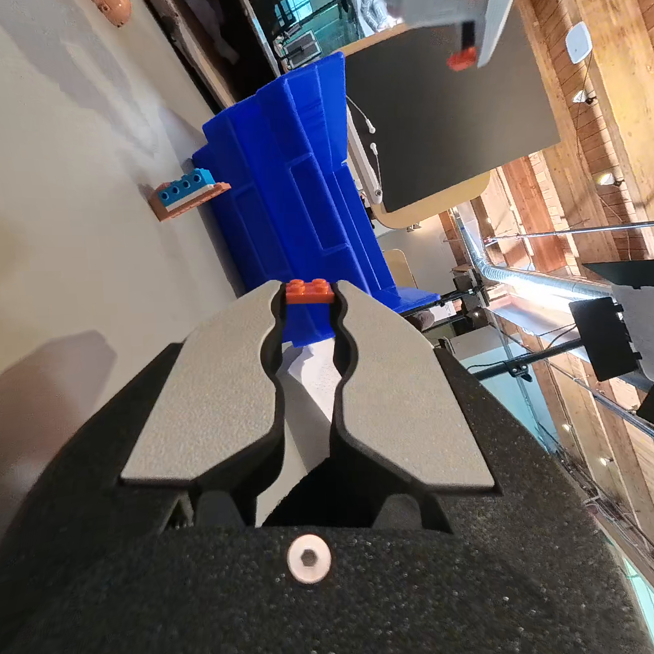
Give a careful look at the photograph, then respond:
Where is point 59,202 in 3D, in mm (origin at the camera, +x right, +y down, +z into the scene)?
(-119, -56, 150)

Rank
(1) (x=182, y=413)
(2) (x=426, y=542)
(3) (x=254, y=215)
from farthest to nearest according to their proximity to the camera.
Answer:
(3) (x=254, y=215) → (1) (x=182, y=413) → (2) (x=426, y=542)

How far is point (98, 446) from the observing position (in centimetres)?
6.7

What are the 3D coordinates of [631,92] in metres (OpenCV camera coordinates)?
(2.386, -1.867, 2.855)

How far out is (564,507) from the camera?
0.212ft

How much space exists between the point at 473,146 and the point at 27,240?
73.8cm

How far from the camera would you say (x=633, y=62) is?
9.215ft

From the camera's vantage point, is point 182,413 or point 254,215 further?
point 254,215

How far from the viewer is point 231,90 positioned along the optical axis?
1.755 feet

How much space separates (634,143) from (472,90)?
3315 mm

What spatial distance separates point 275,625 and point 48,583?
33 millimetres

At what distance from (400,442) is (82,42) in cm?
29.8

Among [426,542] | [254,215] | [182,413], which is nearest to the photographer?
[426,542]

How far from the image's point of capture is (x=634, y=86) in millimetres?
2844

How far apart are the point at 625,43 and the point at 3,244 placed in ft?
13.834

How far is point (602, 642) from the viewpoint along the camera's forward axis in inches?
1.99

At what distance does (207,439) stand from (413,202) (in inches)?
26.58

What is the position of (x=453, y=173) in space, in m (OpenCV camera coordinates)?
(0.234, -0.291, 0.670)

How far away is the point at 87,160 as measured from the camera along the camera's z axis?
0.579 feet

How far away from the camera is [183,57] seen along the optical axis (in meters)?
0.392

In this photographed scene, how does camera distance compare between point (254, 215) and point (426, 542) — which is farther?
point (254, 215)

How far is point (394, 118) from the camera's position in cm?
64.2

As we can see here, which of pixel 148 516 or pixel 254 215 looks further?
pixel 254 215
